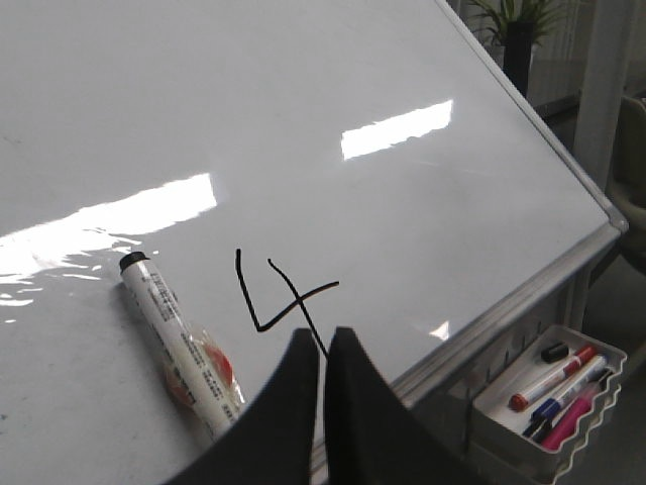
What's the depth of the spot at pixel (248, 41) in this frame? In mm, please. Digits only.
386
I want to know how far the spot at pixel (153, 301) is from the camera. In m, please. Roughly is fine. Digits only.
0.24
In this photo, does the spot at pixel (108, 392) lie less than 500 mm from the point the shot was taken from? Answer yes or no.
yes
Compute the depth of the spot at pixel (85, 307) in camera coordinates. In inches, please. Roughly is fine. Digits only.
9
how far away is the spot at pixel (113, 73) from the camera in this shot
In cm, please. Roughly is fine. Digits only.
31
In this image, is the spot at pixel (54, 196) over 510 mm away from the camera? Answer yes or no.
no
